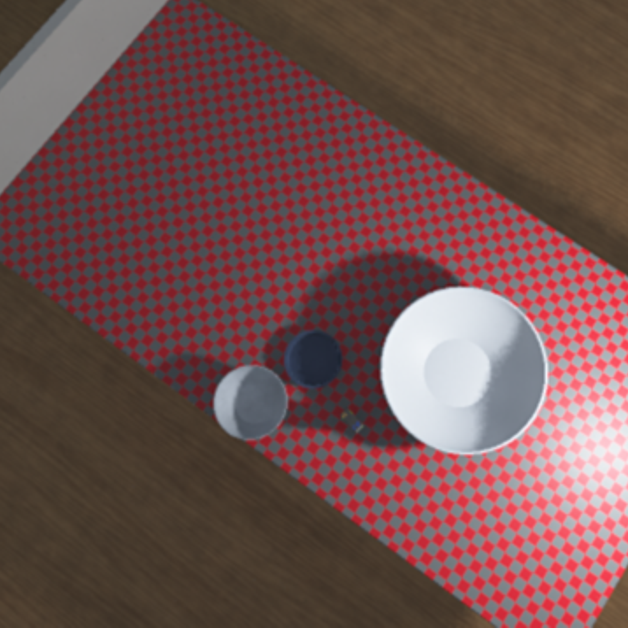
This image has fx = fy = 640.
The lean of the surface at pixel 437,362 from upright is 90 degrees.
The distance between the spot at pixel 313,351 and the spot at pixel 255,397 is 12 centimeters.
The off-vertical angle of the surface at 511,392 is 50 degrees.
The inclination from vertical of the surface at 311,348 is 89 degrees.
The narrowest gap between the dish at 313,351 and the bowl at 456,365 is 8 centimeters.
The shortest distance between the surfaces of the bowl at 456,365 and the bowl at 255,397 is 15 centimeters.
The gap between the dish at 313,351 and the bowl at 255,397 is 2 centimeters.
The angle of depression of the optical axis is 79 degrees.
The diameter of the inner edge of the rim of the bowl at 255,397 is 11 centimeters.
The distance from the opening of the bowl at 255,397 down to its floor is 4 centimeters.
